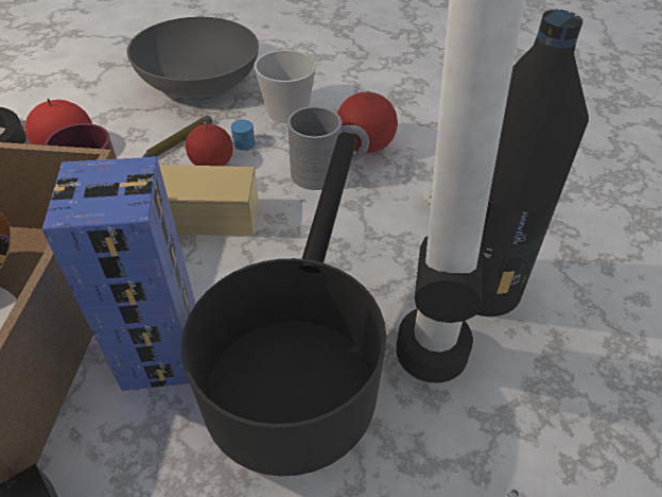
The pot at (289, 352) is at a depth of 23.4 inches.
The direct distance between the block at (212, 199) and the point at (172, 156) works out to 6.9 inches.
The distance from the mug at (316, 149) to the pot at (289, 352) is 10.1 inches.
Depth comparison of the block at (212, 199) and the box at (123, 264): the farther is the block.
